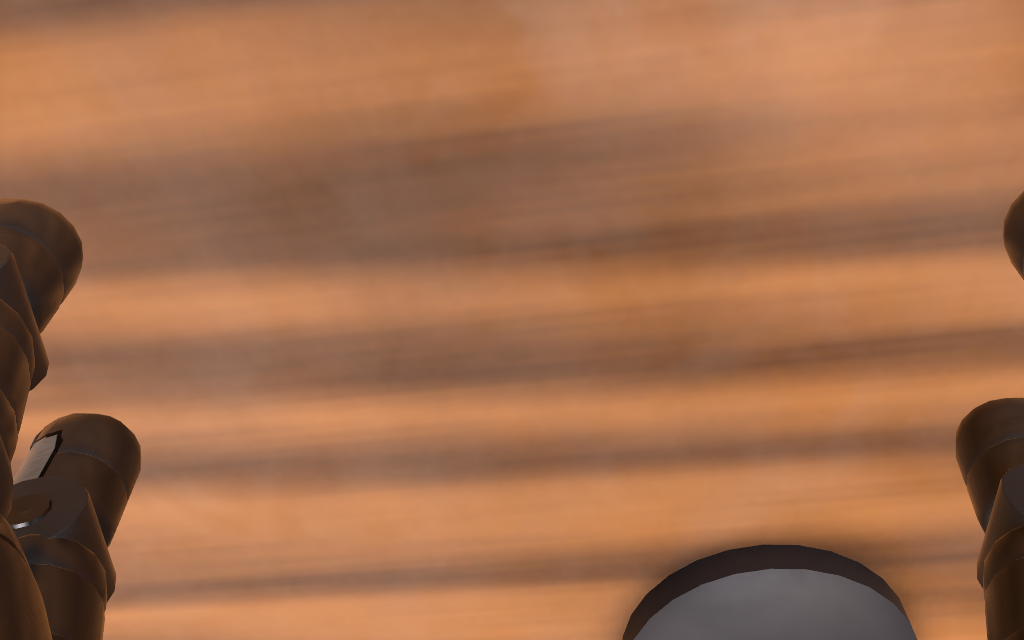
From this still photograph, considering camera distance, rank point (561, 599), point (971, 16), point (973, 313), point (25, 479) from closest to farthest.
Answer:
point (25, 479)
point (971, 16)
point (973, 313)
point (561, 599)

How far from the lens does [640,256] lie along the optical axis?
266mm

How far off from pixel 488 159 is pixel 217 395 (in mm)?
125

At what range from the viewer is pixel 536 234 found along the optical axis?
0.264 meters

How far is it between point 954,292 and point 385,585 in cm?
22.3

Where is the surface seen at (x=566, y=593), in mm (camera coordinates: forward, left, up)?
(335, -21, -103)

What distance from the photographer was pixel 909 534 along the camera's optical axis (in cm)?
31.4

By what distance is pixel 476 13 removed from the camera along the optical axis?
0.769 ft

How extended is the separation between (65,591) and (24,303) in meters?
0.036

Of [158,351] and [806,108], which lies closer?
[806,108]

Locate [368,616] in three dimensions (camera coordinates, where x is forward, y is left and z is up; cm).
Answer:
(34.5, 5.6, -11.6)

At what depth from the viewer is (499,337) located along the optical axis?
28.2 centimetres

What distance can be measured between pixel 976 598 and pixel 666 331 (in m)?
0.165

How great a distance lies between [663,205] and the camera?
0.258 meters

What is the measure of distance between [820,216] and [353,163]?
13.6 centimetres

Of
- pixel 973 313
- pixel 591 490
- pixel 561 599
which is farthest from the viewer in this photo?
pixel 561 599

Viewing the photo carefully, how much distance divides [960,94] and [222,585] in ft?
0.989

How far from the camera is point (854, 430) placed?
0.294m

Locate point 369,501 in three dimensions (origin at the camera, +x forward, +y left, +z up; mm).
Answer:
(317, 51, -65)

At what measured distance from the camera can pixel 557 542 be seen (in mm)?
323

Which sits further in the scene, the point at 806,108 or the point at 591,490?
the point at 591,490

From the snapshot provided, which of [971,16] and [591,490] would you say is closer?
[971,16]

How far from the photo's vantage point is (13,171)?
26.2cm
